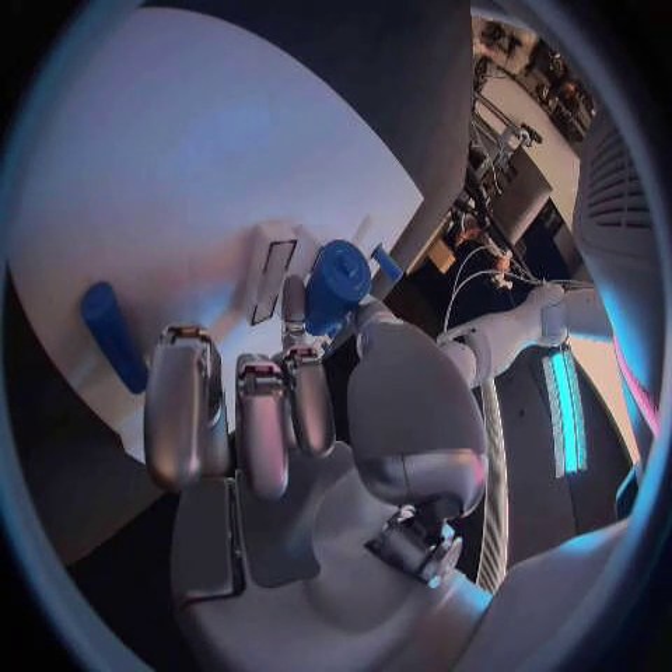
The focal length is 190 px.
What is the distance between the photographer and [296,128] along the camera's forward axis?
6.3 centimetres

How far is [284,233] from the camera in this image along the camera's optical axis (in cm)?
9.4

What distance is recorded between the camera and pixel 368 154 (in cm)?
10.6

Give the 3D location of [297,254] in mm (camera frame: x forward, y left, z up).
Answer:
(106, 20, 39)

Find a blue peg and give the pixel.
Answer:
(112, 338)

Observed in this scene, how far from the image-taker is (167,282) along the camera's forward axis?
0.211 ft

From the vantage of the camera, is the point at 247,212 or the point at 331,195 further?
the point at 331,195

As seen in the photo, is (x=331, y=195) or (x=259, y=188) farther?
(x=331, y=195)

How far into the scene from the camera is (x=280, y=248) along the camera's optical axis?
9.3 centimetres

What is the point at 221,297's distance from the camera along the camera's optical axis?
0.323ft

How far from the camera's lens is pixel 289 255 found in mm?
102

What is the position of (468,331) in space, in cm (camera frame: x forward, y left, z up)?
(31.5, -26.9, 0.8)

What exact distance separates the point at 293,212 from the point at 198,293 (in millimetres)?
63

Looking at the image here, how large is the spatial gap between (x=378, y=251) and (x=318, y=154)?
0.146 meters

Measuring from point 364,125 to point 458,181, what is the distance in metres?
0.449

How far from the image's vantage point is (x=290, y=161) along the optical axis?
0.243 feet

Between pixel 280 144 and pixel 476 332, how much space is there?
1.282 feet
